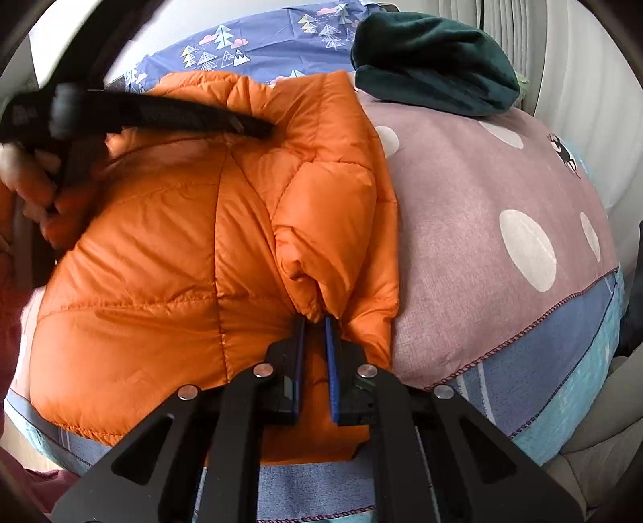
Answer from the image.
Find the distance between the orange quilted puffer jacket near (169,250) and the camera.

approx. 9.4 cm

Depth of the dark green garment near (434,64) from the viewer?

approx. 22.9 cm

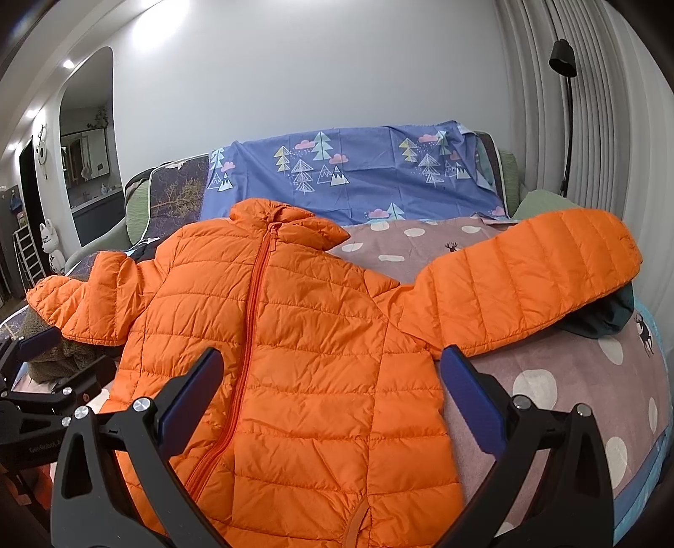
Find the distance between the point at (294,393) and the camera.

approx. 23.9 cm

Depth of the blue tree-print sheet near (358,181) from the viewer?

approx. 111.6 cm

